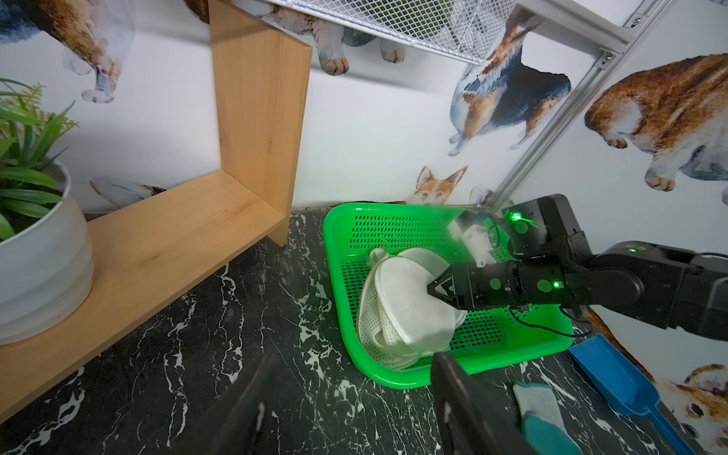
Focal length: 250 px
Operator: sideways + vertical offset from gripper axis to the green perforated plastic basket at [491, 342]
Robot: right: 9.3 inches, then down: 11.2 inches
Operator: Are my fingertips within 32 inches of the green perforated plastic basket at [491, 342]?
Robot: yep
